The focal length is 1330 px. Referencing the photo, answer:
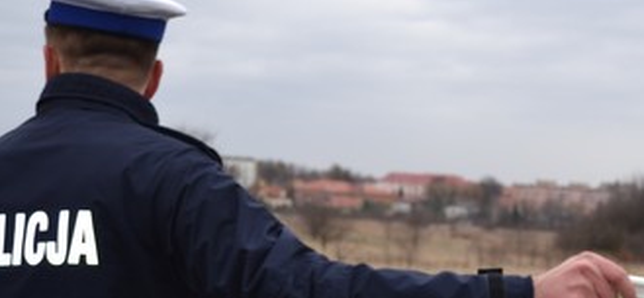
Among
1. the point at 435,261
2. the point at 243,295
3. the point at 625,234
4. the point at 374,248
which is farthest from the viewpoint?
the point at 625,234

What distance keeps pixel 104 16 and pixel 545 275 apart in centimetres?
94

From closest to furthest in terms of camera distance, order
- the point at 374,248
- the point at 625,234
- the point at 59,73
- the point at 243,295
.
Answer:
the point at 243,295 → the point at 59,73 → the point at 374,248 → the point at 625,234

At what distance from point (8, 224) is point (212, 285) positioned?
436mm

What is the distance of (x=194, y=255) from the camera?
7.00 ft

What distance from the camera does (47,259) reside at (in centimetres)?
225

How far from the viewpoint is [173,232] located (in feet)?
7.12

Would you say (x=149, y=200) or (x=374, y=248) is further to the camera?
(x=374, y=248)

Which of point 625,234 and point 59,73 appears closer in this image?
point 59,73

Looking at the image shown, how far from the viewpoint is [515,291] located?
2.05 metres

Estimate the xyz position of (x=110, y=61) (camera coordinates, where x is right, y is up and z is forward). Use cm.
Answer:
(-39, 16, 246)

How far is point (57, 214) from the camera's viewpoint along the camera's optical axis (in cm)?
226

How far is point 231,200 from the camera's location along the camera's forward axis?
215 cm

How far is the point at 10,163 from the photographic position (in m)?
2.39

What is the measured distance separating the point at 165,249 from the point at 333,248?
187ft

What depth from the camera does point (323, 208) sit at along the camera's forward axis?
64.0 metres

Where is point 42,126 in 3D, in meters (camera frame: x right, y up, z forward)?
(-0.50, 0.04, 2.40)

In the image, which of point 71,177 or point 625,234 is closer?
point 71,177

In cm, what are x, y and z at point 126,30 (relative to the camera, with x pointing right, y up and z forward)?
(-36, 22, 245)

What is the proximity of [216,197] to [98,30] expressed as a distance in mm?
474

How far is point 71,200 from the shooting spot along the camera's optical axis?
2.25 m

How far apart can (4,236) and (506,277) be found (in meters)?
0.88

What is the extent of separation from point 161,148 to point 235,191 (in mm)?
173
